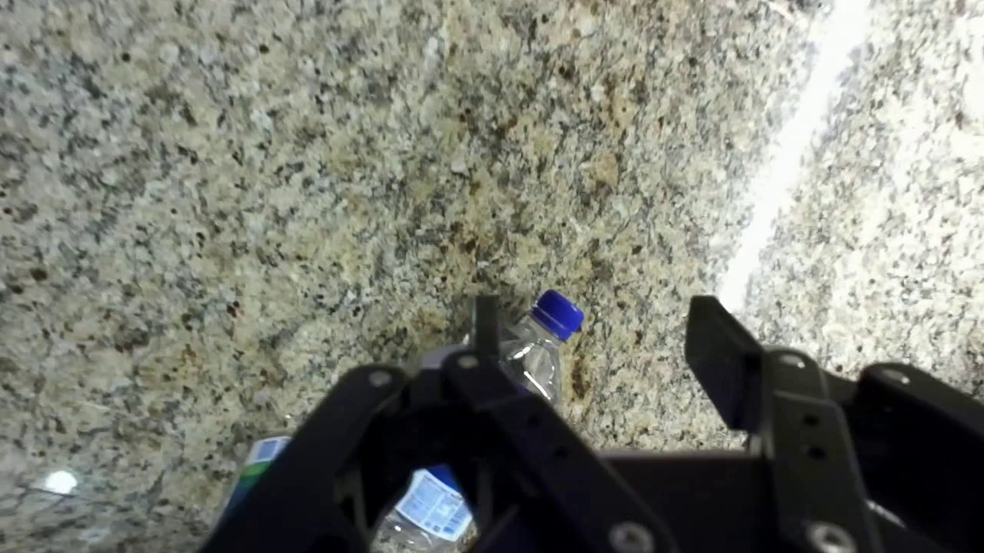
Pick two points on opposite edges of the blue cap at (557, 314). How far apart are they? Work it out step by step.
Real size ≈ 3.1 cm
Edges: (539, 299), (577, 330)
Apparent size = √((577 - 539)² + (330 - 299)²) = 49 px
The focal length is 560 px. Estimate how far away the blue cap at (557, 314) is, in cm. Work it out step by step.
Depth = focal length · real size / apparent size = 560 · 3.1 / 49 = 35.4 cm
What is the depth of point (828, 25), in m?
0.40
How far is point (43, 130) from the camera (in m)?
0.32
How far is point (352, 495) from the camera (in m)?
0.09
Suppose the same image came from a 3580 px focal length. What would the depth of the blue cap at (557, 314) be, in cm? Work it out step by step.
Depth = focal length · real size / apparent size = 3580 · 3.1 / 49 = 226.5 cm
